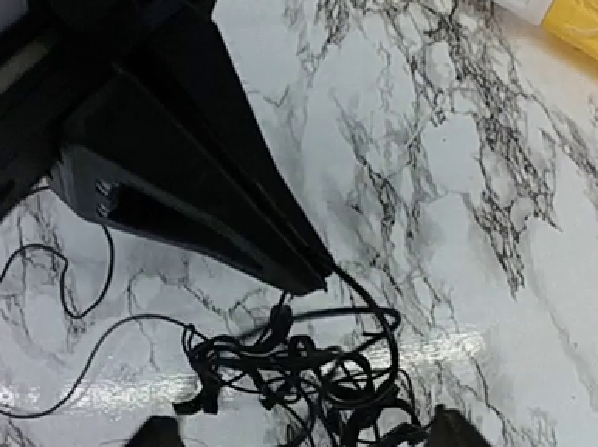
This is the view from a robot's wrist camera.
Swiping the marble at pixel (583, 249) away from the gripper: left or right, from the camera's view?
right
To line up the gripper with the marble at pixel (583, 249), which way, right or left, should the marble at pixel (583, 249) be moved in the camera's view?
left
